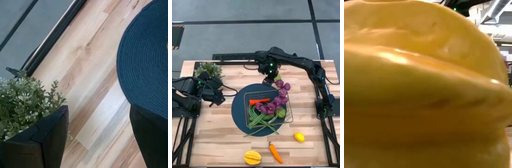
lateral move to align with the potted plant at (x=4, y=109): 5.3in to the left
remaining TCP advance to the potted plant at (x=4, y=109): 4.2in
